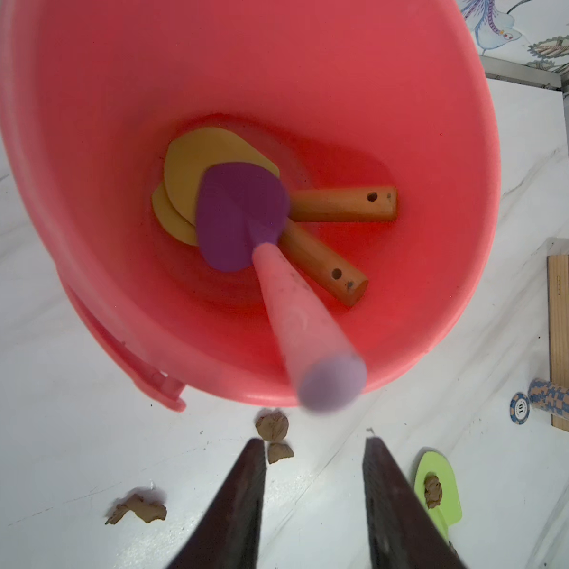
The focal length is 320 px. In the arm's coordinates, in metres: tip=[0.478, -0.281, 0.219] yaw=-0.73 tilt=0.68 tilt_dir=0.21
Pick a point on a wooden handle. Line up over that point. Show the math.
Wooden handle: at (334, 273)
Where the gripper would land: (216, 354)
Gap right in the image ~ 0.046 m
Gap up in the image ~ 0.057 m
Image right, in the arm's axes = (cos(yaw), sin(yaw)) = (cos(-0.73), sin(-0.73)) = (0.745, -0.667)
Image up, in the arm's axes = (-sin(yaw), cos(yaw)) = (0.667, 0.745)
Move = gap right * image right + gap up * image up = 0.046 * (0.745, -0.667) + 0.057 * (0.667, 0.745) = (0.072, 0.012) m
Goal = tip + move = (0.478, -0.281) + (0.072, 0.012) = (0.550, -0.269) m
Length of the move = sqrt(0.072**2 + 0.012**2) = 0.073 m
Lined up before moving (within 0.02 m)? 0.073 >= 0.02, so no
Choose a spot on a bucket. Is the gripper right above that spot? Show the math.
Bucket: at (356, 78)
Where the gripper would land: (216, 354)
Gap right in the image ~ 0.069 m
Gap up in the image ~ 0.179 m
Image right, in the arm's axes = (cos(yaw), sin(yaw)) = (cos(-0.73), sin(-0.73)) = (0.745, -0.667)
Image up, in the arm's axes = (-sin(yaw), cos(yaw)) = (0.667, 0.745)
Move = gap right * image right + gap up * image up = 0.069 * (0.745, -0.667) + 0.179 * (0.667, 0.745) = (0.171, 0.087) m
Goal = tip + move = (0.478, -0.281) + (0.171, 0.087) = (0.649, -0.194) m
Length of the move = sqrt(0.171**2 + 0.087**2) = 0.192 m
Lined up (within 0.02 m)? 0.192 >= 0.02, so no
